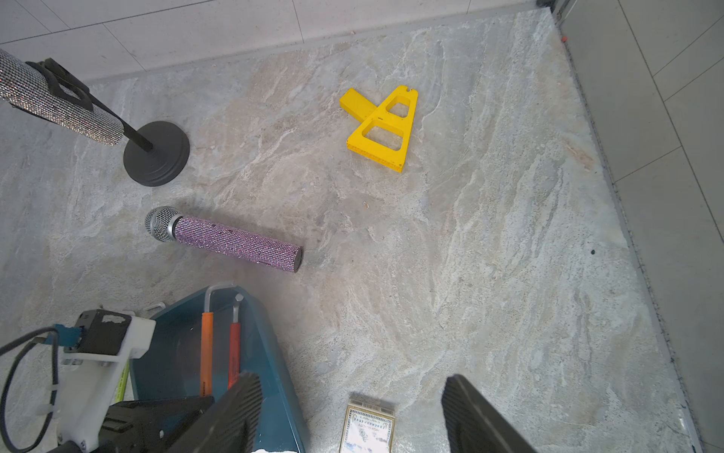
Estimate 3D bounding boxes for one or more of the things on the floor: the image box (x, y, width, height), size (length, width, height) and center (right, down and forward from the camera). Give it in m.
1. pink glittery microphone: [145, 206, 158, 66]; [0.257, 0.046, 0.048]; [-0.213, 0.022, 0.393] m

